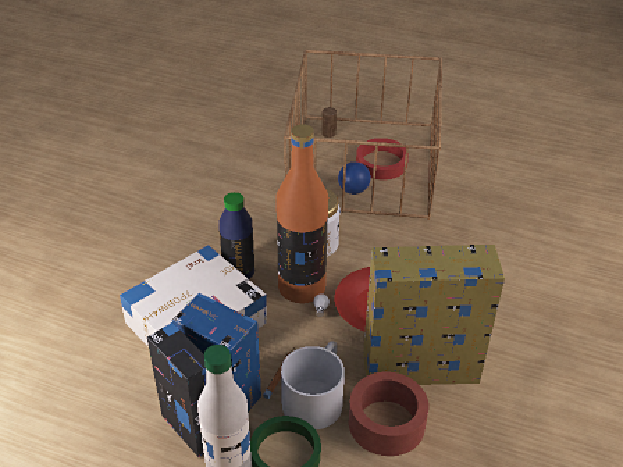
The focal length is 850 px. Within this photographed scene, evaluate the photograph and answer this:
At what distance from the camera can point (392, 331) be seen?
1136 mm

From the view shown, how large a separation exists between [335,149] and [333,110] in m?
0.075

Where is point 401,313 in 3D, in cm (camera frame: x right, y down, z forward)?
(11.7, 10.4, 111.2)

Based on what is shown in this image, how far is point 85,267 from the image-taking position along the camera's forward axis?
1387 mm

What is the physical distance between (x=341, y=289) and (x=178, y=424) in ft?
1.146

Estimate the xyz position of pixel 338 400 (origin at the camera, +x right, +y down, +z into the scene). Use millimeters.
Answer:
(37, 226, 1144)

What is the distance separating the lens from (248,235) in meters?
1.310

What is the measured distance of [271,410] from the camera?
1181mm

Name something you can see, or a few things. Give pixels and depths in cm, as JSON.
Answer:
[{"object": "bottle", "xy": [302, 224], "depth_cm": 122.2}, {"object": "ball", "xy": [355, 178], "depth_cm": 149.1}]

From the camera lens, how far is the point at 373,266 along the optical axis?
1.104m

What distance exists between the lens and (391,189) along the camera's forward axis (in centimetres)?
154.2

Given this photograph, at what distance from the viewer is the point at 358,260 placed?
140.6 centimetres

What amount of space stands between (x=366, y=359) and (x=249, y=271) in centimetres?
25.8

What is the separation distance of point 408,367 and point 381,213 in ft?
1.214

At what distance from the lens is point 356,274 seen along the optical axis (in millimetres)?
1358
